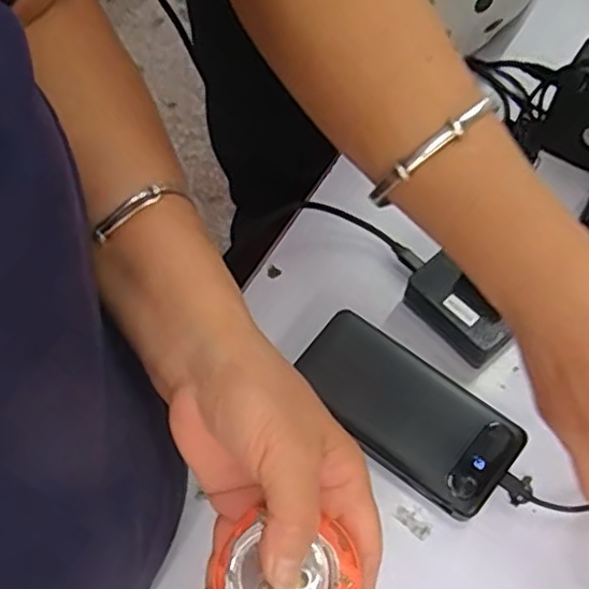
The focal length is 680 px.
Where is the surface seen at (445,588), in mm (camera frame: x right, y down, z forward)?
(99, 194, 421)

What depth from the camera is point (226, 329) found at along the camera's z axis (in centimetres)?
30.1

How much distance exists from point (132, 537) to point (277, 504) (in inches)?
3.64

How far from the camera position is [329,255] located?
0.548 m

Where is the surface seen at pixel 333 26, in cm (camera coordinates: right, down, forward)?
(1.6, -10.7, 30.5)

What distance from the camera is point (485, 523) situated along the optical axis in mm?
439

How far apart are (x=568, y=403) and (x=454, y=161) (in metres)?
0.123

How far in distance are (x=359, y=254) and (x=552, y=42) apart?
33.2 cm

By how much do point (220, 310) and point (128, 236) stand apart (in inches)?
2.17

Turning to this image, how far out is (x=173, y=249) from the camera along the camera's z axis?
316 mm

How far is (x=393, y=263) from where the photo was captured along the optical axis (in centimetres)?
52.8

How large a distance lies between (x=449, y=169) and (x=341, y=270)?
0.788 feet

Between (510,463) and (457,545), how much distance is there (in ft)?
0.212

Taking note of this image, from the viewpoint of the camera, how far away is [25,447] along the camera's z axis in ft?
0.799

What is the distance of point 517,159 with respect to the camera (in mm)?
318

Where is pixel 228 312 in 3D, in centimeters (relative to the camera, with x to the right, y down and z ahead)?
(-2.9, 1.0, 30.5)

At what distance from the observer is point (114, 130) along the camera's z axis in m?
0.333

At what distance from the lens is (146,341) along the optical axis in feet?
1.025
